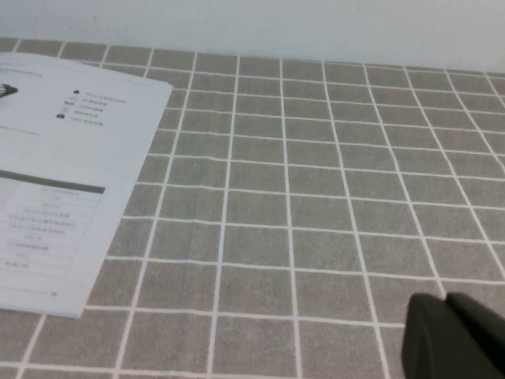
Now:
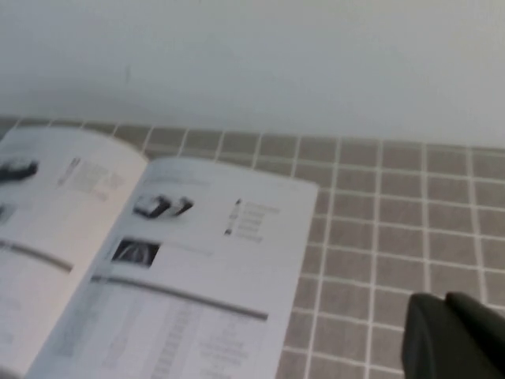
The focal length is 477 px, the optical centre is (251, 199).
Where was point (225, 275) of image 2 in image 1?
[52, 153]
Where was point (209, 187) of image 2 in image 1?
[40, 81]
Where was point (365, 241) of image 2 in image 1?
[222, 127]
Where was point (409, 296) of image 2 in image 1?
[268, 168]
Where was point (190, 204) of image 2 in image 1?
[14, 90]
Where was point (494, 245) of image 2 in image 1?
[351, 129]
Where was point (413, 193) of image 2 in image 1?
[272, 92]
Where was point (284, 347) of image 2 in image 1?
[124, 216]
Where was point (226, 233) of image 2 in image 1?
[57, 117]
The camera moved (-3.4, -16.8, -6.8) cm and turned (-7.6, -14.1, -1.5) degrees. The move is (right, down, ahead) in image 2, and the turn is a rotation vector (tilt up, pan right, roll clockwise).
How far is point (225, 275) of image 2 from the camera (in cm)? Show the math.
Match in image 1: (52, 153)
Lens distortion: small
Corrected for the turn = (52, 153) rotated by (7.6, 14.1, 1.5) degrees = (179, 89)
Shift in y = 89 - 275 = -186 px
Pixels from centre = 89 - 199 = -110 px
Depth = (focal length * move down - pixels from centre * move ahead) / shift = (477 * (-16.8) - (-110) * (-6.8)) / (-186) = (-8013.6 - 748) / (-186) = -8761.6 / (-186) = 47.1 cm
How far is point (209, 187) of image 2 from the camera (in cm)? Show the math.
Match in image 1: (40, 81)
Lens distortion: small
Corrected for the turn = (40, 81) rotated by (7.6, 14.1, 1.5) degrees = (167, 19)
Shift in y = 19 - 187 = -168 px
Pixels from centre = 19 - 199 = -180 px
Depth = (focal length * move down - pixels from centre * move ahead) / shift = (477 * (-16.8) - (-180) * (-6.8)) / (-168) = (-8013.6 - 1224) / (-168) = -9237.6 / (-168) = 55.0 cm
